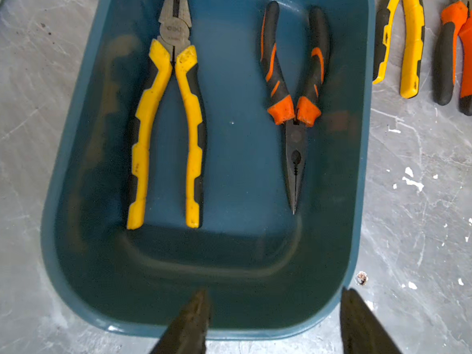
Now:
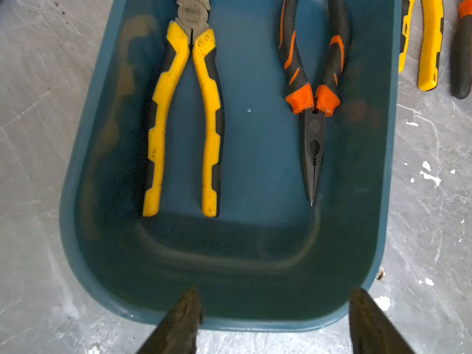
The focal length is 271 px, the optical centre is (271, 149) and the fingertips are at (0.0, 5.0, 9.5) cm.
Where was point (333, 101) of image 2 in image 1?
[313, 112]
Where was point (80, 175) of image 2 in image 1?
[61, 192]
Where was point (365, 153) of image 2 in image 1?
[345, 162]
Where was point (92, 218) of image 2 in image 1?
[77, 232]
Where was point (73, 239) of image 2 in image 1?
[54, 255]
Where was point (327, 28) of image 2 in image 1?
[308, 41]
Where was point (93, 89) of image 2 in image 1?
[73, 109]
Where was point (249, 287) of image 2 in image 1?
[230, 295]
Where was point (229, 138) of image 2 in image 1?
[212, 151]
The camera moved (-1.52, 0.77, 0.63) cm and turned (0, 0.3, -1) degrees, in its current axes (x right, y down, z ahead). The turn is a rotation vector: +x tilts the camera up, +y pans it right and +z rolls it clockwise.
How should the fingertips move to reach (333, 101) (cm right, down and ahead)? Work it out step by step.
Match in image 1: (313, 112)
Lens distortion: small
With the camera's turn undone = (313, 112) rotated by (0, -0.3, 1) degrees = (312, 113)
Shift in x = 312 - 333 = -21 px
Pixels from centre = 312 - 271 = 41 px
Depth = (focal length * move right - pixels from centre * move ahead) / shift = (271 * (-1.52) - 41 * 0.63) / (-21) = (-411.92 - 25.83) / (-21) = -437.75 / (-21) = 20.8 cm
Right of the camera ~ 4.7 cm
Down from the camera ~ -3.5 cm
Offset = (right, down, depth) - fingertips = (4.7, -3.5, 20.8) - (0.0, 5.0, 9.5) = (4.7, -8.5, 11.3) cm
Would the fingertips close on that exact spot? no
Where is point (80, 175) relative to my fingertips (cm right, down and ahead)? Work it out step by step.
Match in image 1: (61, 192)
Lens distortion: small
With the camera's turn undone = (61, 192) rotated by (0, -0.3, 1) degrees = (58, 188)
Shift in x = 58 - 80 = -22 px
Pixels from centre = 58 - 271 = -213 px
Depth = (focal length * move right - pixels from centre * move ahead) / shift = (271 * (-1.52) - (-213) * 0.63) / (-22) = (-411.92 - (-134.19)) / (-22) = -277.73 / (-22) = 12.6 cm
Right of the camera = (x - centre x) * depth / focal length = (80 - 271) * 12.6 / 271 = -8.9 cm
Down from the camera = (y - centre y) * depth / focal length = (175 - 149) * 12.6 / 271 = 1.2 cm
Offset = (right, down, depth) - fingertips = (-8.9, 1.2, 12.6) - (0.0, 5.0, 9.5) = (-8.9, -3.8, 3.1) cm
Would the fingertips close on that exact spot? no
